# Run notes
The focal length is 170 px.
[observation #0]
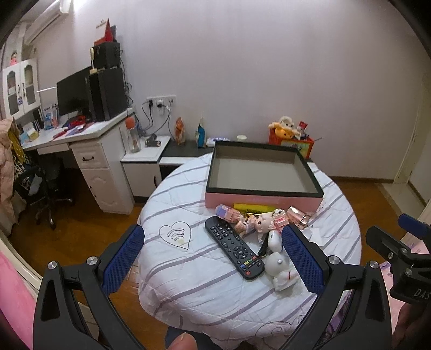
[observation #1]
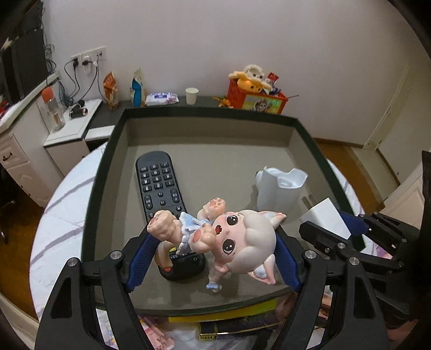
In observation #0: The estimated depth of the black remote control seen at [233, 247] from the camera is 11.1 inches.
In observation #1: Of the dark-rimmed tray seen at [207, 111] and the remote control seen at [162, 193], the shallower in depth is the remote control.
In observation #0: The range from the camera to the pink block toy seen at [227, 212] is 12.4 inches.
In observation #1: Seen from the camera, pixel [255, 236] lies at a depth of 3.1 inches.
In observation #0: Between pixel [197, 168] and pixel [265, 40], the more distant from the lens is pixel [265, 40].
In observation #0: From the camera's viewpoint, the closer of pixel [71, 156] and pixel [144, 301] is pixel [144, 301].
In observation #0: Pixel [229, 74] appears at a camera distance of 42.0 inches.
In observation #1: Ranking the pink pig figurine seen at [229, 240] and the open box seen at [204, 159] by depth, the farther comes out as the open box.
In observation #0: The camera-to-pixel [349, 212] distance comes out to 13.3 inches.
